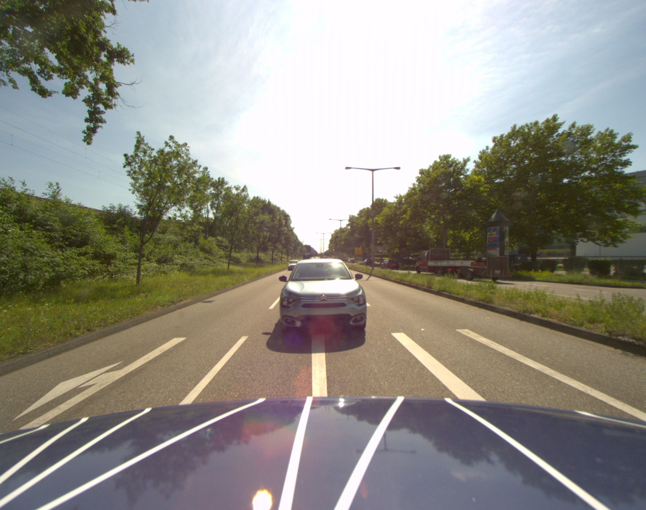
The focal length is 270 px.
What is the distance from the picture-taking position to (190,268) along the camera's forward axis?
20.9 meters

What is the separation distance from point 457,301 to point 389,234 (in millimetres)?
40747

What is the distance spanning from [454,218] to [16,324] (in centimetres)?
3247

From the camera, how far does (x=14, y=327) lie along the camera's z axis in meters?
5.79

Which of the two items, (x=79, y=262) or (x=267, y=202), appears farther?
(x=267, y=202)

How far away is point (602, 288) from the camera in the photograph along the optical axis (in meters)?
15.5

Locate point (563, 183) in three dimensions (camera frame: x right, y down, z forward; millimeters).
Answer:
(21335, -6311, 25287)

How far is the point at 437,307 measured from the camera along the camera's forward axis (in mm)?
8691

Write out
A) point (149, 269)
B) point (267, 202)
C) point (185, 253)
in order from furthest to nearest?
point (267, 202) > point (185, 253) > point (149, 269)

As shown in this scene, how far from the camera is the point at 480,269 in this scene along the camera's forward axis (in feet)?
57.7

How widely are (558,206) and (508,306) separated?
1114 inches

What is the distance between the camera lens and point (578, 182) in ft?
91.3

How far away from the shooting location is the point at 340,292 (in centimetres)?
529

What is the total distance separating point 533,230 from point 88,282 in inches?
1362

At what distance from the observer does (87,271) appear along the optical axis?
39.8ft

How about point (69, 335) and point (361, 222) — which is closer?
point (69, 335)

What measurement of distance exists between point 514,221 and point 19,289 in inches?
1337

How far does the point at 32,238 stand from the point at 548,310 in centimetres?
1832

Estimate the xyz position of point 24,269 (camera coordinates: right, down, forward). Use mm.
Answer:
(-11762, 570, 9991)

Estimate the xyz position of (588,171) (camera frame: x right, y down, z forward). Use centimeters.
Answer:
(2404, -751, 2587)

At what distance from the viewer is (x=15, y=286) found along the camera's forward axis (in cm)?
912

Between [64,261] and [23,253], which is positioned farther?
[64,261]

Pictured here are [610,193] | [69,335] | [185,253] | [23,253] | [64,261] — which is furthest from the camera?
[610,193]
